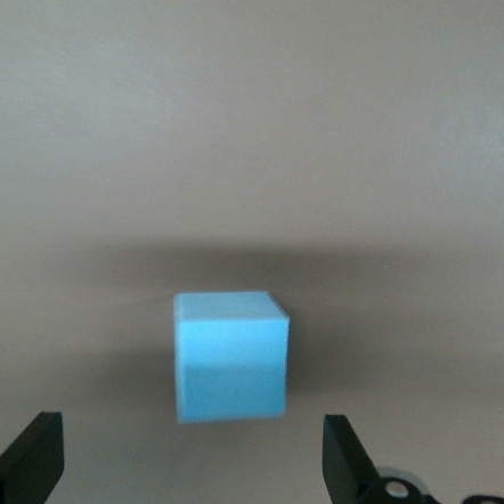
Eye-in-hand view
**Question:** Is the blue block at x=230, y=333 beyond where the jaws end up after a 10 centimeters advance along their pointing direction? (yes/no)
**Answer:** no

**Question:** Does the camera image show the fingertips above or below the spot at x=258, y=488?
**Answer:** In the camera image, the fingertips are above the spot at x=258, y=488.

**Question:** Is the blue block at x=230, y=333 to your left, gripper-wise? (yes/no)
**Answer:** no

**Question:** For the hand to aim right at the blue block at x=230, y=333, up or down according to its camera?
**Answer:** That's a move up.

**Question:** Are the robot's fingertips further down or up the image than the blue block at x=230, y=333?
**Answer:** The robot's fingertips are further down in the image.

